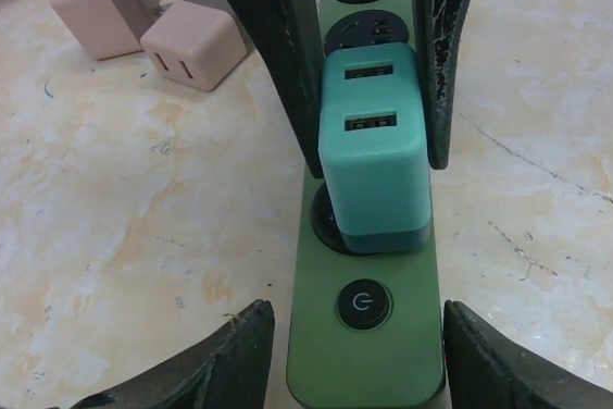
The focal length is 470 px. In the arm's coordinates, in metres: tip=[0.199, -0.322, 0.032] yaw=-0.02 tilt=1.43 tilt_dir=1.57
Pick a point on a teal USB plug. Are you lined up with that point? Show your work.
Teal USB plug: pixel (373, 119)
Going straight down, the gripper lands at: (356, 313)
Gap right in the image ≈ 0.014 m
Gap up in the image ≈ 0.025 m
Image right, in the arm's axes = (cos(yaw), sin(yaw)) = (cos(-0.02), sin(-0.02)) = (1.000, -0.020)
Image up, in the arm's axes = (-sin(yaw), cos(yaw)) = (0.020, 1.000)
Move = gap right × image right + gap up × image up = 0.014 × (1.000, -0.020) + 0.025 × (0.020, 1.000) = (0.015, 0.025) m
Goal = tip + move = (0.199, -0.322) + (0.015, 0.025) = (0.214, -0.297) m
Length of the move = √(0.015² + 0.025²) = 0.029 m
Lined up (within 0.02 m)? 0.029 ≥ 0.02, so no
